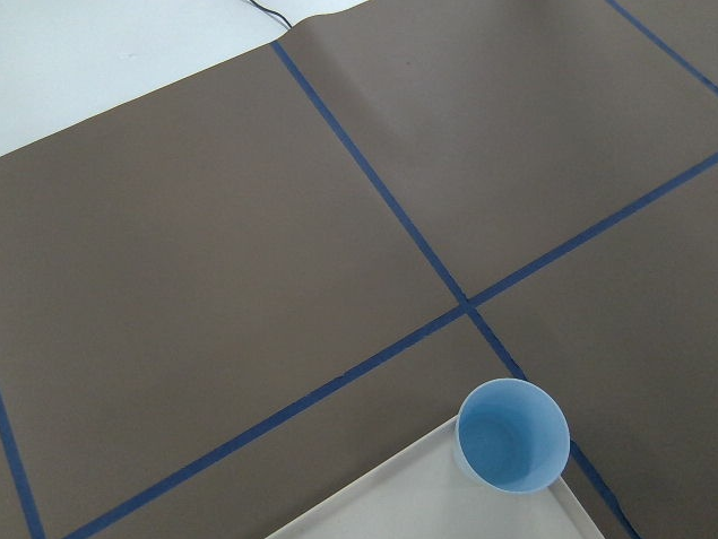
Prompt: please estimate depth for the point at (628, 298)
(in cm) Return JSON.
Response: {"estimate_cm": 48.9}

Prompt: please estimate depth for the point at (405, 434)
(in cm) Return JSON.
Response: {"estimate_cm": 43.9}

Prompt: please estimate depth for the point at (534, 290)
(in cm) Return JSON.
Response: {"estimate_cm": 49.3}

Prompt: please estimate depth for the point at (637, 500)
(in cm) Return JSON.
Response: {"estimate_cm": 41.6}

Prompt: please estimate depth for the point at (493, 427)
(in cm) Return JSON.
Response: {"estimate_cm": 43.3}

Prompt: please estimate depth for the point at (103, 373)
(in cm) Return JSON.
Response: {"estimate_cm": 46.3}

